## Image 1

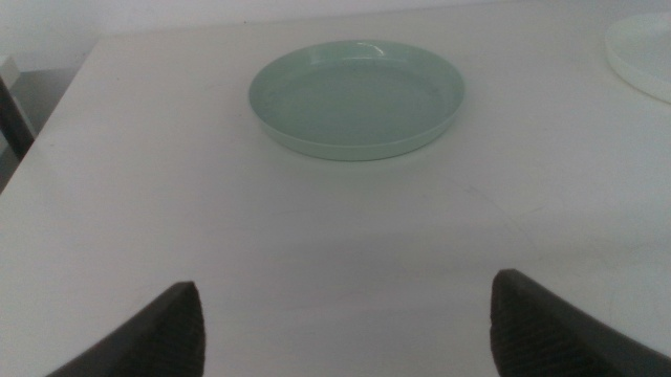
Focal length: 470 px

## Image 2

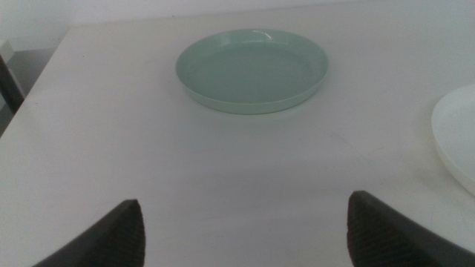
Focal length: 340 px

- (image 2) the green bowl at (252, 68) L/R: right
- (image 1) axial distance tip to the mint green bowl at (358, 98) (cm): 33
